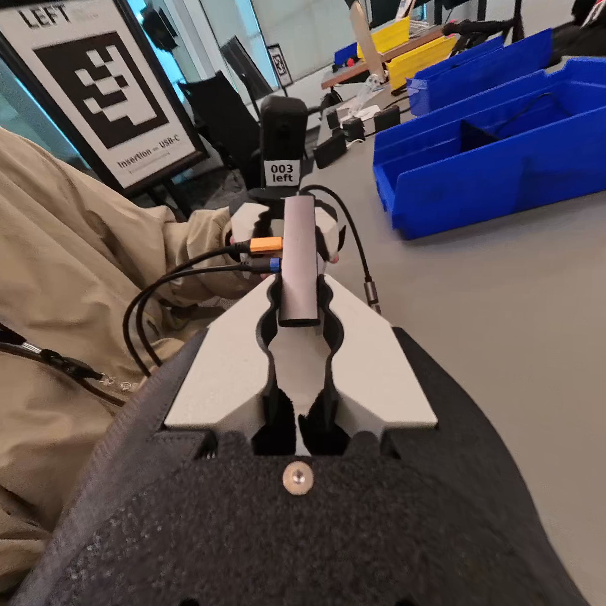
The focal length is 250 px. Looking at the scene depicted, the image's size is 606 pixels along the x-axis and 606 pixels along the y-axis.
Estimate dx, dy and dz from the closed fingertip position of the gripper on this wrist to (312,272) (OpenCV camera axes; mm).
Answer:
(6, -2, -5)

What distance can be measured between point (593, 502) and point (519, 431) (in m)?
0.043

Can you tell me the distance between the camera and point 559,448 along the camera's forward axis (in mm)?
166

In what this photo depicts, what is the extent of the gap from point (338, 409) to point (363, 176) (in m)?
0.636

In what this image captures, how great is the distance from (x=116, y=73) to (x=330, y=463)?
74.2 centimetres

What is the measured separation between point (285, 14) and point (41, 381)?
550.0cm

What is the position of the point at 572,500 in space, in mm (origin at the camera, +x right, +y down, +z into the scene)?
(158, 116, 149)

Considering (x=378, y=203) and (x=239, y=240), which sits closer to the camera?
(x=239, y=240)

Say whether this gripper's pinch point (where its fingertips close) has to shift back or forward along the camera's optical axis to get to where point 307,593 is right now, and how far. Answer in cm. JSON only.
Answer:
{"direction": "back", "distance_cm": 11.5}

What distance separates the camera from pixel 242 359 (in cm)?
8.1

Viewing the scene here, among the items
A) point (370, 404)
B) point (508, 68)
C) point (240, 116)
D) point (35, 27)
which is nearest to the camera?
point (370, 404)

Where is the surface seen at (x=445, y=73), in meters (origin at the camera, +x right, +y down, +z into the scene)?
(0.373, -0.599, 0.665)

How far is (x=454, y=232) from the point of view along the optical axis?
0.352m

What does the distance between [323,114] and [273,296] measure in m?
1.780

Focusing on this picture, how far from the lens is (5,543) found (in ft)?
0.663

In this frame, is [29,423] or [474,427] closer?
[474,427]

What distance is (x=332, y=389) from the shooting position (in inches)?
2.81

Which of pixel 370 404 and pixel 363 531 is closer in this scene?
pixel 363 531

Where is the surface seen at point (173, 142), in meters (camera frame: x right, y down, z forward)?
(-0.298, -0.367, 0.582)

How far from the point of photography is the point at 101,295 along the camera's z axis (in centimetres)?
31.9

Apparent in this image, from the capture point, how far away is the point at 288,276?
146 mm

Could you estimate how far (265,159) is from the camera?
268mm

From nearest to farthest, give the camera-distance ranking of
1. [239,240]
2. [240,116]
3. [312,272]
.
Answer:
[312,272]
[239,240]
[240,116]

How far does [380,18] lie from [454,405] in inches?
163.68

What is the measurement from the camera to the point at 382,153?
46.6 centimetres

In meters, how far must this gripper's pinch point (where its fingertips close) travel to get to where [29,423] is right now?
0.292

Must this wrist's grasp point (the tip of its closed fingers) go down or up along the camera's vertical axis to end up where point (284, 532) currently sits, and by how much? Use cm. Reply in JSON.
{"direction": "down", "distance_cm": 5.4}
